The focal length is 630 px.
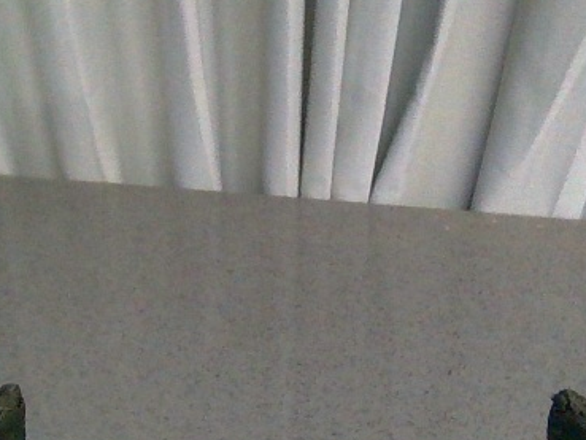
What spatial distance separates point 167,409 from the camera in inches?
16.35

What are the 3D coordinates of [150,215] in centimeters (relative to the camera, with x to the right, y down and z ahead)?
(-15.2, -0.5, 66.3)

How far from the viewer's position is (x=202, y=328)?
49.3 cm

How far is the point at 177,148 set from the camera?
0.686 metres

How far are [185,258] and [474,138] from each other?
0.304m

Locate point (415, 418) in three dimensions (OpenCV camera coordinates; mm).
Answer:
(80, 130, 414)

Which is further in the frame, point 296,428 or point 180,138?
point 180,138

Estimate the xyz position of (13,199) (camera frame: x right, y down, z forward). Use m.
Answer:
(-0.314, -0.024, 0.687)

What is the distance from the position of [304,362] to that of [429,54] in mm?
296

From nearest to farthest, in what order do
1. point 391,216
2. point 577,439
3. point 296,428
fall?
point 577,439 < point 296,428 < point 391,216

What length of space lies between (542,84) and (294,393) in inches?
13.63

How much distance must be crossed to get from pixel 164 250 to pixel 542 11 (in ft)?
1.266

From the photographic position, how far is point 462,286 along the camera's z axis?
1.805ft

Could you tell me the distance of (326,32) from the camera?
22.88 inches

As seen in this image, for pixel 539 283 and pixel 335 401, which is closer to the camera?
pixel 335 401

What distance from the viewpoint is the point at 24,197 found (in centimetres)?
69.2

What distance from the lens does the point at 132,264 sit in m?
0.575

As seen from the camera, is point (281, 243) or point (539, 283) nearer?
point (539, 283)

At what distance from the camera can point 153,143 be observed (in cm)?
70.3

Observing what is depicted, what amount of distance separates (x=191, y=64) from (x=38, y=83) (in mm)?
194

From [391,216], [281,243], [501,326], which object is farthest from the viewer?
[391,216]

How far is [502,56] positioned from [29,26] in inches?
18.59

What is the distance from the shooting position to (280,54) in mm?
605
